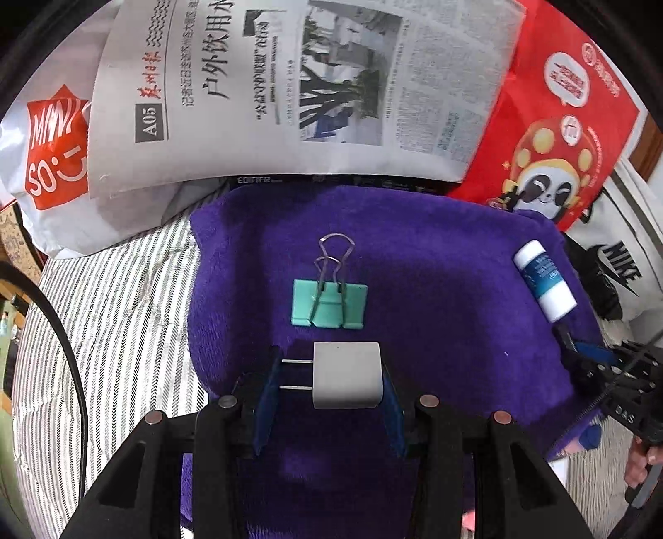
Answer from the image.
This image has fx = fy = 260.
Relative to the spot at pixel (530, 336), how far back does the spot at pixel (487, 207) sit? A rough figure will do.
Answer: 3 cm
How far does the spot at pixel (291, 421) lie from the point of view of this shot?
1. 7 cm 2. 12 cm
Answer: 2.
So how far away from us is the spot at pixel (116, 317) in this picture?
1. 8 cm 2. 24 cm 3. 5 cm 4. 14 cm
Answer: 4.
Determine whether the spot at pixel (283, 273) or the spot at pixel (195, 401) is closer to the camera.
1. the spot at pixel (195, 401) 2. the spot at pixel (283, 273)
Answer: 1.
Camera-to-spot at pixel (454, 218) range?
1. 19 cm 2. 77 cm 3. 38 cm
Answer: 1.
